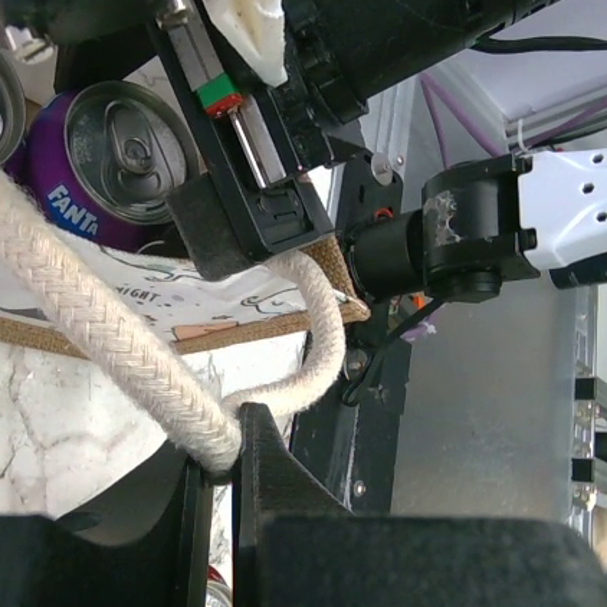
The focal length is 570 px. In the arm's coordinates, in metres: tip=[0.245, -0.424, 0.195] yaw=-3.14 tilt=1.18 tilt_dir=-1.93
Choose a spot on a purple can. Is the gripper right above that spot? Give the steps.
Purple can: pixel (111, 147)
Going straight down, the gripper lands at: (13, 429)
Gap right in the picture ≈ -0.011 m, after correcting for the viewing angle (in raw pixels, the point is right of the landing spot)
Gap up in the picture ≈ 0.095 m
Picture right, in the arm's axes = (cos(yaw), sin(yaw)) = (cos(-3.14), sin(-3.14)) = (-1.000, -0.002)
Picture up, in the arm's axes = (-sin(yaw), cos(yaw)) = (0.002, -1.000)
Move = gap right * picture right + gap up * picture up = -0.011 * (-1.000, -0.002) + 0.095 * (0.002, -1.000) = (0.011, -0.095) m
New position = tip + move = (0.245, -0.424) + (0.011, -0.095) = (0.256, -0.519) m
Length of the move = sqrt(0.011^2 + (-0.095)^2) = 0.096 m
Lined up (within 0.02 m)? 0.096 >= 0.02, so no
